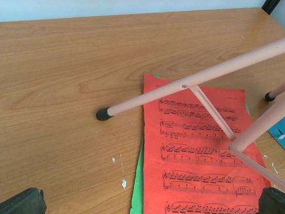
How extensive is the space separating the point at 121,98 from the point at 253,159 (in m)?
0.25

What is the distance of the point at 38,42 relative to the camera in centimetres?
43.5

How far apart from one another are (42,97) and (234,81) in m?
0.39

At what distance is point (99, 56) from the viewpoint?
451 millimetres

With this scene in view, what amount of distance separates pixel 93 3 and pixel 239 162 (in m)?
0.44

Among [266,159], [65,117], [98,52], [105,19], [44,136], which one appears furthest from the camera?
[105,19]

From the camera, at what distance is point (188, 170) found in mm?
344

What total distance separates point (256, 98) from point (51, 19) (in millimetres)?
464

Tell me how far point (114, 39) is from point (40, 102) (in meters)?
0.22

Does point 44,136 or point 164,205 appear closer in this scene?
point 164,205

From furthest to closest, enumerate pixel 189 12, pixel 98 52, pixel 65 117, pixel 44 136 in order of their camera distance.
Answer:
pixel 189 12
pixel 98 52
pixel 65 117
pixel 44 136

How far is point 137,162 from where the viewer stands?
33.3 centimetres

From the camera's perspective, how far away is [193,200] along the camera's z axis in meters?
0.31

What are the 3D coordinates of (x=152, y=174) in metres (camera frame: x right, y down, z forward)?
(0.015, 0.098, 0.325)

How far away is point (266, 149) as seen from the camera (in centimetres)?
40.5

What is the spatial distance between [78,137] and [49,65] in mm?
156

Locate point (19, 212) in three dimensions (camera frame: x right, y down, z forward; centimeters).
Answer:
(-4.2, 3.6, 7.6)

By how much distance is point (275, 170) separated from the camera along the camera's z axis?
381 millimetres

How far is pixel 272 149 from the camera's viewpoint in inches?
16.06

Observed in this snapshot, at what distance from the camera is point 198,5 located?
65.8cm

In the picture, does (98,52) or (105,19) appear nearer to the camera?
(98,52)

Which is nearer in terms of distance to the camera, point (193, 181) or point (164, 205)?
point (164, 205)

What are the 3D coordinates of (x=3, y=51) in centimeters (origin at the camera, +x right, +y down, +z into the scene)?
(-24.3, -9.7, 40.4)
